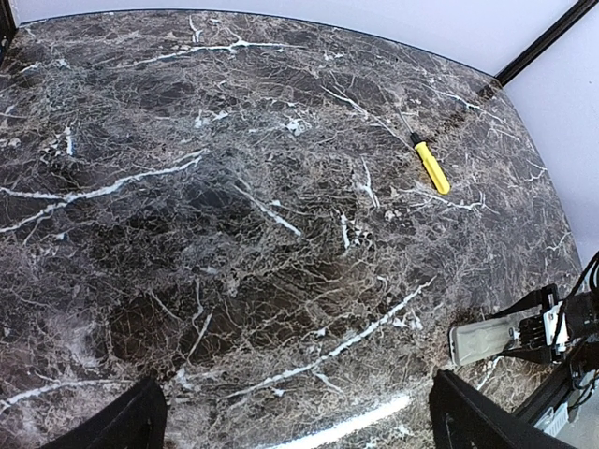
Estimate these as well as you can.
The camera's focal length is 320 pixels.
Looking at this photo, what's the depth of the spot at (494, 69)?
73 centimetres
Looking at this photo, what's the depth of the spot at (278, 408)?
26 centimetres
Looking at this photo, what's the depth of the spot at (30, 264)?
23 centimetres
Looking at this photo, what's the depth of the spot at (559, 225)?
57 centimetres
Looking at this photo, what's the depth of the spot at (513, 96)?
75 centimetres
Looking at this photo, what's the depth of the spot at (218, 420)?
24 centimetres
